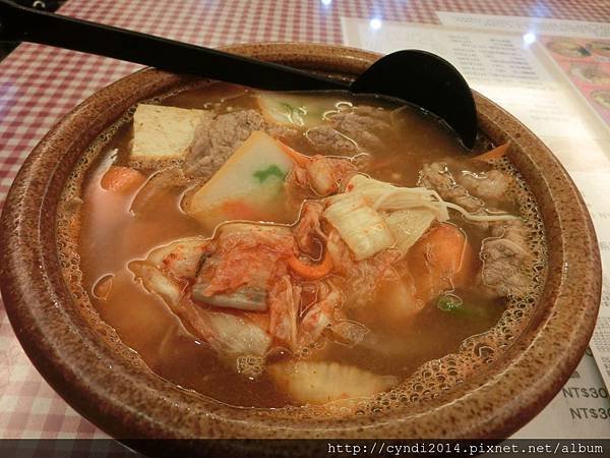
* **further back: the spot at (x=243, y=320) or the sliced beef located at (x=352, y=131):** The sliced beef located at (x=352, y=131)
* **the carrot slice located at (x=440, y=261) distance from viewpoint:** 28.1 cm
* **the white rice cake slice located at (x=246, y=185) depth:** 29.6 cm
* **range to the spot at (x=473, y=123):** 32.0 cm
